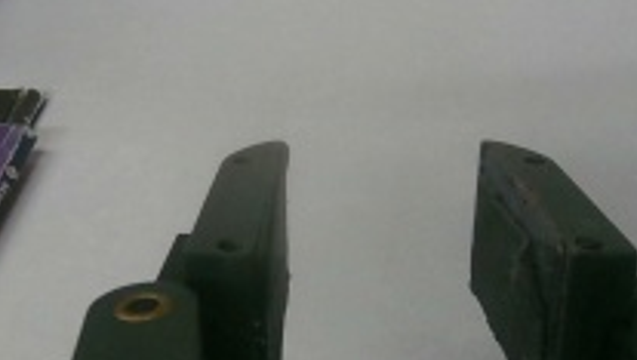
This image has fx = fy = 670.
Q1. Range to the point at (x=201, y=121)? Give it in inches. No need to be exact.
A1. 8

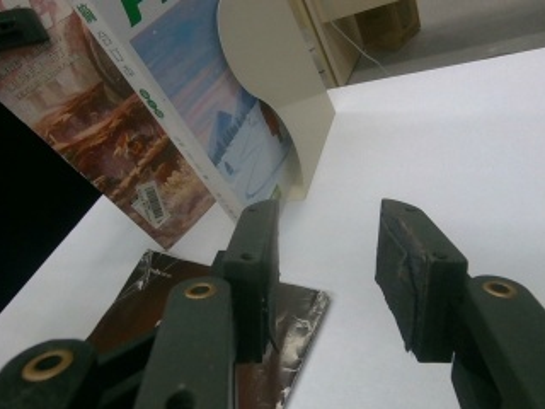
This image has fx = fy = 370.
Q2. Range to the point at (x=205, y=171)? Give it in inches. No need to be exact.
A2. 10

